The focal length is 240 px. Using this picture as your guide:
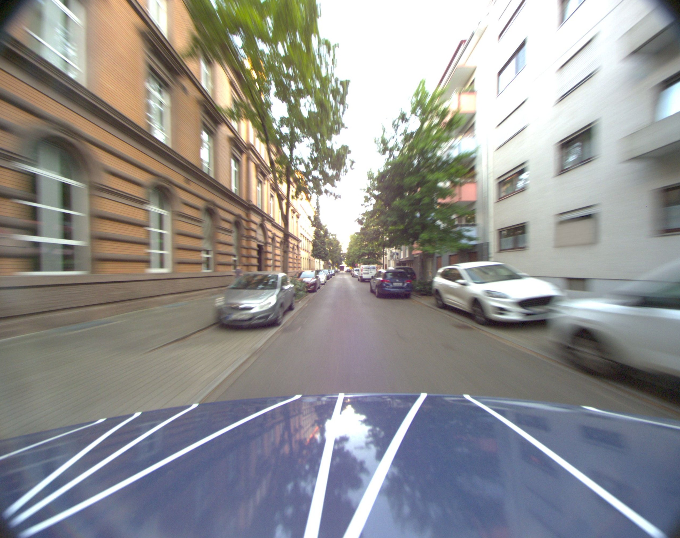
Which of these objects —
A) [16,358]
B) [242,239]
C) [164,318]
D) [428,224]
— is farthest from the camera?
[242,239]

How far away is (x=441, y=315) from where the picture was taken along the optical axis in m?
8.24

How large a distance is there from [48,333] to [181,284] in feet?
15.1

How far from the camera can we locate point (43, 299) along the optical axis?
5401mm

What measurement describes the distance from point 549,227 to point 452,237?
4.12 meters

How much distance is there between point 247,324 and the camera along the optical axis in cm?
584

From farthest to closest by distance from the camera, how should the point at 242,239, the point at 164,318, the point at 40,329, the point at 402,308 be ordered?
the point at 242,239
the point at 402,308
the point at 164,318
the point at 40,329

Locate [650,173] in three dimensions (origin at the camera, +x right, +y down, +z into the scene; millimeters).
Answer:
(8356, -2538, 6466)

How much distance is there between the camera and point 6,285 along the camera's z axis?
15.8ft

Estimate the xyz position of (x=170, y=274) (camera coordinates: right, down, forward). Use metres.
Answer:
(-6.72, 0.22, 9.73)

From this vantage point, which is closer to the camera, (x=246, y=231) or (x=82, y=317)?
(x=82, y=317)

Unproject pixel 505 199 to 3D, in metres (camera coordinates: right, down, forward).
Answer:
(8.42, -3.54, 12.32)

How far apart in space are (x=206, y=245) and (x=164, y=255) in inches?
115

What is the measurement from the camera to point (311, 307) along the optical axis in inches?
424

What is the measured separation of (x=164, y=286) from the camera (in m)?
9.02

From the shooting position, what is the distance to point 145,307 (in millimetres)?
8108

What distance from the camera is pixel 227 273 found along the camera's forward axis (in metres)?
13.9

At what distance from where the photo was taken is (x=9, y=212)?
491 centimetres

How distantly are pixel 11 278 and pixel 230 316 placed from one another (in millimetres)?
4124

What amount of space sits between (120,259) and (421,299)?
11537 millimetres

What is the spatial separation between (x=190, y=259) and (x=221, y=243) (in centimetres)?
271

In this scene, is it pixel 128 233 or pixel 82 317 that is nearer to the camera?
pixel 82 317
